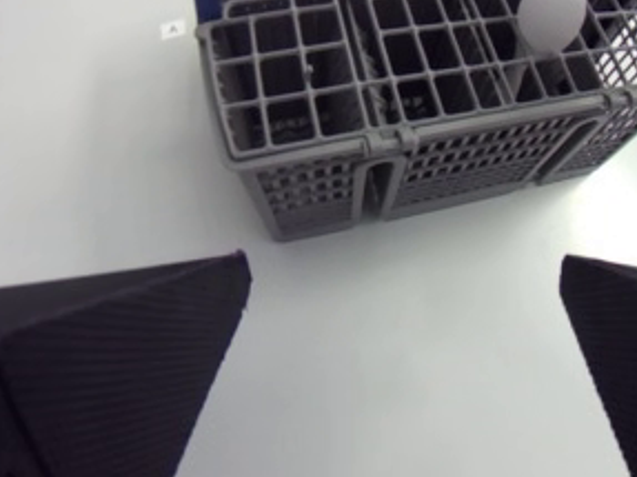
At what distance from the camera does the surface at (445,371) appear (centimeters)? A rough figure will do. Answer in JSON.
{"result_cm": 26}
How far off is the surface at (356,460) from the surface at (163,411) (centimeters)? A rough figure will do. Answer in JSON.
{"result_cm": 20}
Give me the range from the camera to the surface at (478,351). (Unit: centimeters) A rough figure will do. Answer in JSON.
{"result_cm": 27}
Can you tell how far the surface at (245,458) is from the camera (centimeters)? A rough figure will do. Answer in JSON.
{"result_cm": 26}
